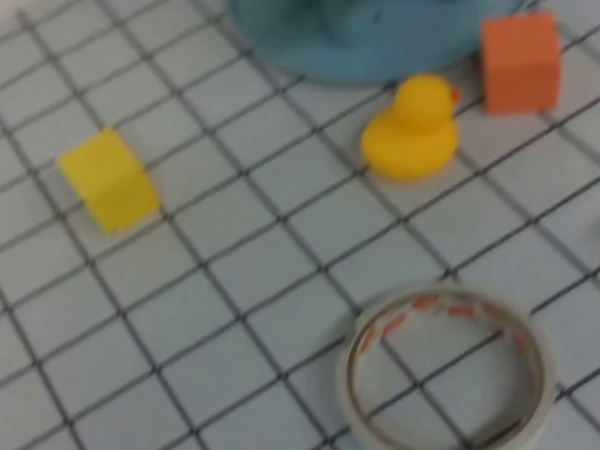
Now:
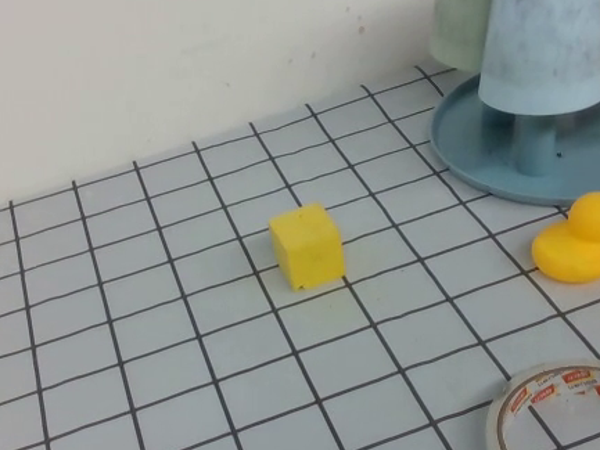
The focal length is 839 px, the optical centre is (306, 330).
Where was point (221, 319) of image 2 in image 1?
[29, 282]
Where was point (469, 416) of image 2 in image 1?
[319, 362]
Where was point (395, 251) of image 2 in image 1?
[214, 165]
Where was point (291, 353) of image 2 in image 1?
[117, 314]
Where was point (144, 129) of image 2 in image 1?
out of view
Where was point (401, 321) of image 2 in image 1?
[233, 255]
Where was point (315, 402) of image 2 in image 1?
[152, 371]
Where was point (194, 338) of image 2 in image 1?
[3, 311]
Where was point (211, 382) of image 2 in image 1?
[32, 365]
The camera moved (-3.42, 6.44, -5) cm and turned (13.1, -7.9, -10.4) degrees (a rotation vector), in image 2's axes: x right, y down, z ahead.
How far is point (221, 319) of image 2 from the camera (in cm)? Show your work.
Match in image 1: (29, 282)
Lens distortion: small
With the camera's turn undone = (29, 282) rotated by (-13.1, 7.9, 10.4) degrees = (146, 435)
Shift in y = 435 − 319 = 116 px
Pixels from centre = 435 − 330 = 105 px
Depth = (focal length × move down − pixels from centre × move ahead) / shift = (839 × 6.44 − 105 × (-5)) / 116 = (5403.16 − (-525)) / 116 = 5928.16 / 116 = 51.1 cm
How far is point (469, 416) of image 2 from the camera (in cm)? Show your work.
Match in image 1: (319, 362)
Lens distortion: small
With the camera's turn undone = (319, 362) rotated by (-13.1, 7.9, 10.4) degrees = (414, 573)
Shift in y = 573 − 416 = 157 px
Pixels from centre = 573 − 330 = 243 px
Depth = (focal length × move down − pixels from centre × move ahead) / shift = (839 × 6.44 − 243 × (-5)) / 157 = (5403.16 − (-1215)) / 157 = 6618.16 / 157 = 42.2 cm
